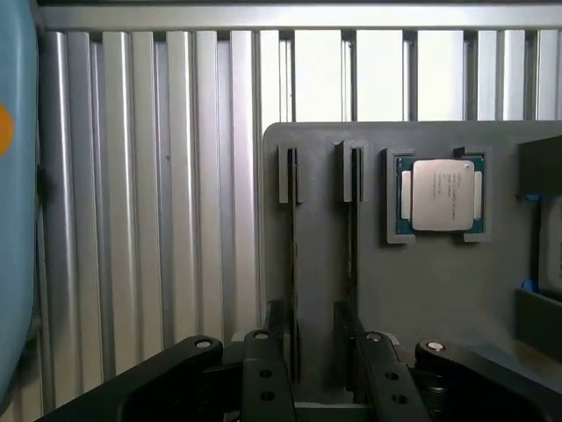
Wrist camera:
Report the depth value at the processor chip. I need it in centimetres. 20.3 cm.
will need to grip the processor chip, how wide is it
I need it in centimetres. 3.8 cm.
